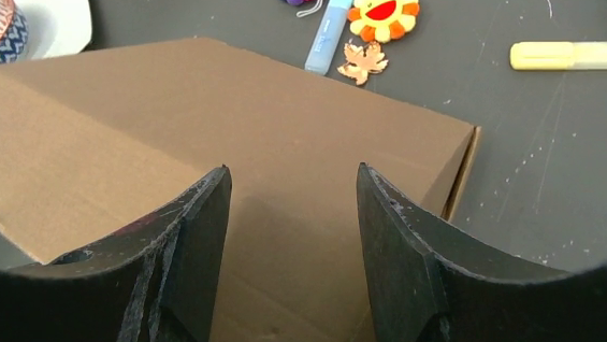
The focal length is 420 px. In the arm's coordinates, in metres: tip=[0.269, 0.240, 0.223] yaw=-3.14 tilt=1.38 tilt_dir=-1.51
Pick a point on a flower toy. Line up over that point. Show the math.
Flower toy: at (384, 13)
Going straight down, the gripper lands at: (310, 196)
Offset right in the image ≈ 0.033 m
Offset up in the image ≈ 0.223 m
Image right, in the arm's axes = (cos(yaw), sin(yaw)) = (cos(-3.14), sin(-3.14)) = (-1.000, -0.002)
Image up, in the arm's axes = (-sin(yaw), cos(yaw)) = (0.002, -1.000)
Move = offset right × image right + offset up × image up = 0.033 × (-1.000, -0.002) + 0.223 × (0.002, -1.000) = (-0.033, -0.223) m
Target = tip + move = (0.269, 0.240) + (-0.033, -0.223) = (0.236, 0.017) m
Distance to move = √((-0.033)² + (-0.223)²) = 0.225 m
Already lined up (within 0.02 m)? 0.225 ≥ 0.02, so no
